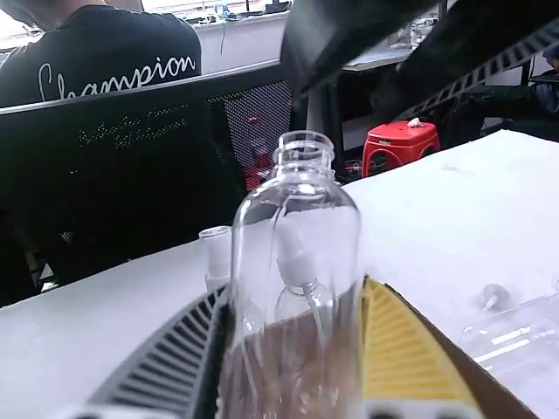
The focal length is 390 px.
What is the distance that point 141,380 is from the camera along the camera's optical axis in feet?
0.271

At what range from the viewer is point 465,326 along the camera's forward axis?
0.327 meters

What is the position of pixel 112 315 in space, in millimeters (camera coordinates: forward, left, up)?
(412, 174, -110)

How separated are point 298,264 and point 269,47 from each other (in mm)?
2490

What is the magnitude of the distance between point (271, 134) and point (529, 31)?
53.3 cm

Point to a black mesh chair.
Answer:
[131, 156]

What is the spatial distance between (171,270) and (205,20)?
6.815 feet

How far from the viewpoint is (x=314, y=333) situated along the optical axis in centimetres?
10.7

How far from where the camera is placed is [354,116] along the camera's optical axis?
97.81 inches

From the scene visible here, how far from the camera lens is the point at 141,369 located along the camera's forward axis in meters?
0.085

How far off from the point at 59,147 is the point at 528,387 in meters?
0.552

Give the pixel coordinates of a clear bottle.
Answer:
(296, 253)

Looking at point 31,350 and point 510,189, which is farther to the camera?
point 510,189

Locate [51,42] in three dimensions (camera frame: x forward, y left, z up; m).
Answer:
(0.673, 0.388, 0.287)

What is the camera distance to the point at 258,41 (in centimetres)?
234.4

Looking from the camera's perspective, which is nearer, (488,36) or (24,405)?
(488,36)

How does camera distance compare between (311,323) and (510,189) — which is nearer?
(311,323)

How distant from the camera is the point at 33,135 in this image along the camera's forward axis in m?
0.486

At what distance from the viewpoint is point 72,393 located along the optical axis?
1.072 ft
